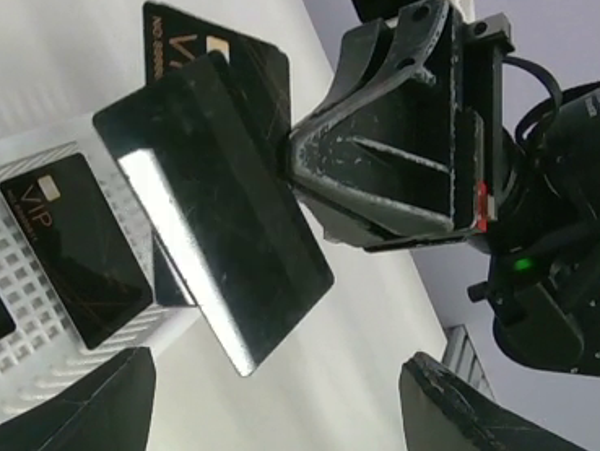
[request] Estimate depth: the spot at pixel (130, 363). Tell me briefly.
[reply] 12.6 centimeters from the camera.
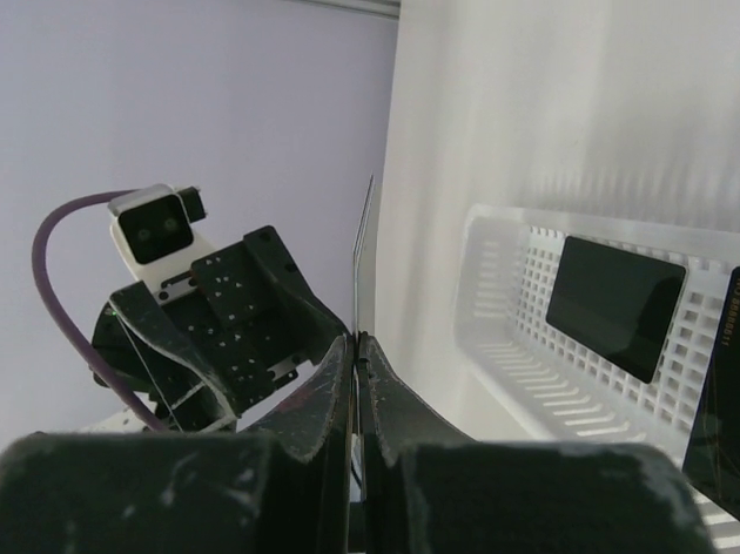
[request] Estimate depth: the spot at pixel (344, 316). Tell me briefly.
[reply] 89.0 centimeters from the camera.
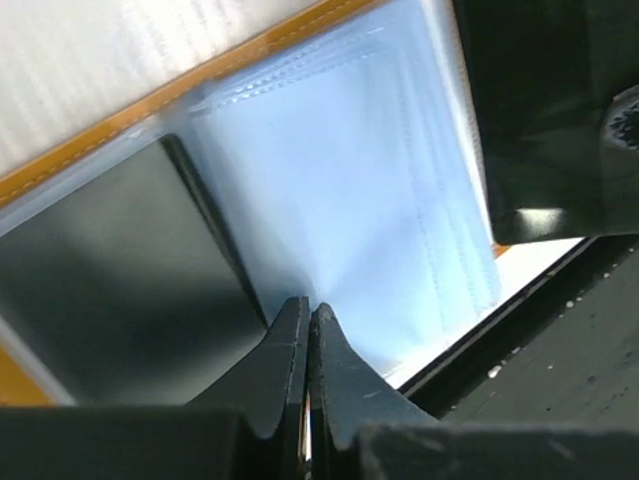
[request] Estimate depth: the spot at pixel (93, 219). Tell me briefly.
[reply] 11.9 centimeters from the camera.
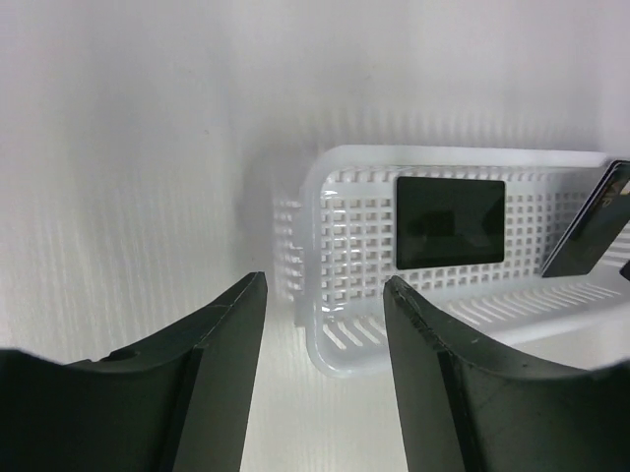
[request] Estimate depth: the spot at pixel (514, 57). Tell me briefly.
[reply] 24.7 centimeters from the camera.
